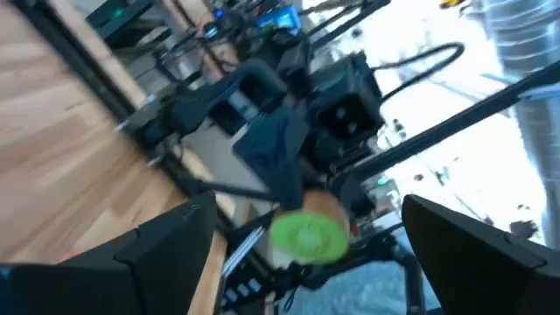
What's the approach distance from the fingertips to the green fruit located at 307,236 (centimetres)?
5 cm ahead.

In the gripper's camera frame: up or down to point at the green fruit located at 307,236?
Down, as the camera sees it.

